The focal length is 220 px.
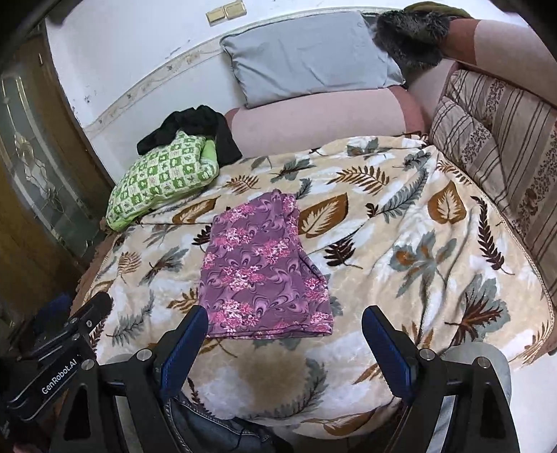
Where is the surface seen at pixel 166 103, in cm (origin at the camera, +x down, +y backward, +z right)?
(-64.0, -89.5, -55.8)

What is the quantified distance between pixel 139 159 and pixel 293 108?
62.6 centimetres

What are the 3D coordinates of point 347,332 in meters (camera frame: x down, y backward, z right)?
(0.155, -0.289, 0.102)

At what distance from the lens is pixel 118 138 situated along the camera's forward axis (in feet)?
3.289

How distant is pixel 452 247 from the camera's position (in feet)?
1.053

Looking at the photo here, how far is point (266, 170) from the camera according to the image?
29.40 inches

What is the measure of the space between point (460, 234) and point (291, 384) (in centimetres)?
41.3

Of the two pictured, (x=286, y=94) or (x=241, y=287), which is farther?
(x=286, y=94)

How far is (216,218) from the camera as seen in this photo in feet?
1.649

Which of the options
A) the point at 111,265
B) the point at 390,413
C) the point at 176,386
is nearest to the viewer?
the point at 176,386

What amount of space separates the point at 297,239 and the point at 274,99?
62.6cm

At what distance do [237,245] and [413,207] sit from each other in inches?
15.28

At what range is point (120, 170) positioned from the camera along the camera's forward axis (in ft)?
3.703

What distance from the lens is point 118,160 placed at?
1.098 metres

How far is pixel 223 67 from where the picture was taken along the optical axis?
79.1 centimetres

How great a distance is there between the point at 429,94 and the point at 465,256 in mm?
675

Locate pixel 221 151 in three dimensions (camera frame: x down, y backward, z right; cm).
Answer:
(-28.0, -77.5, -21.0)

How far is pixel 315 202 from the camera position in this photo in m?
0.547

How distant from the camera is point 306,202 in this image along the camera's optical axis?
554 millimetres

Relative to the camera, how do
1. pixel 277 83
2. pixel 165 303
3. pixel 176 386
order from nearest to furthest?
pixel 176 386
pixel 165 303
pixel 277 83

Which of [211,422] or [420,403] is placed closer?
[420,403]

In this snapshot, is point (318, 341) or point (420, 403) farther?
point (318, 341)

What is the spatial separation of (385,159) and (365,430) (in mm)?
688
